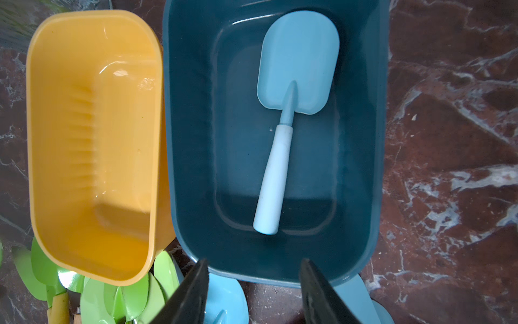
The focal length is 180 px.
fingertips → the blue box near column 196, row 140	13.3cm
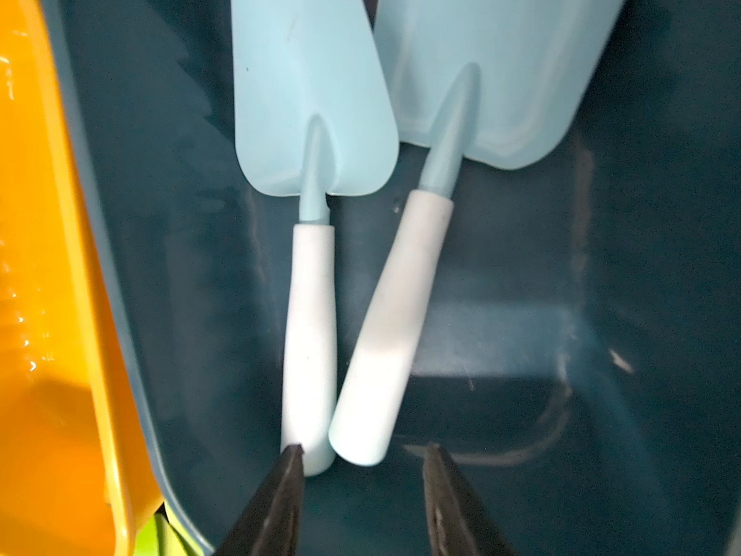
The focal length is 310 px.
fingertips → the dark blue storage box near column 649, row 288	9.6cm
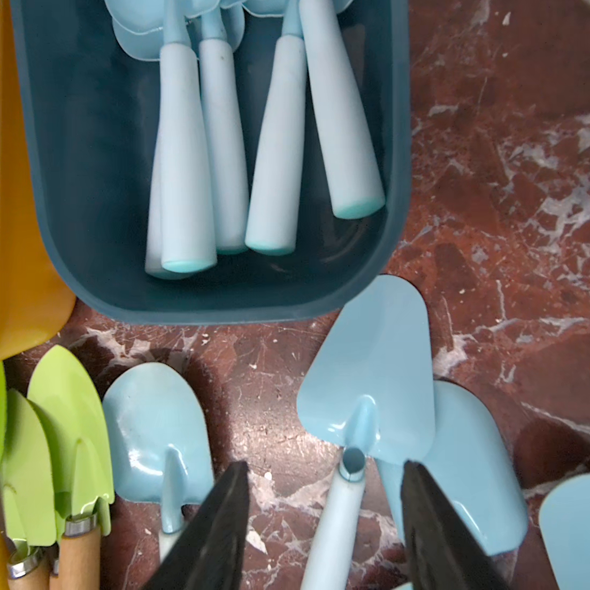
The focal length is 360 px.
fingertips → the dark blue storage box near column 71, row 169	17.6cm
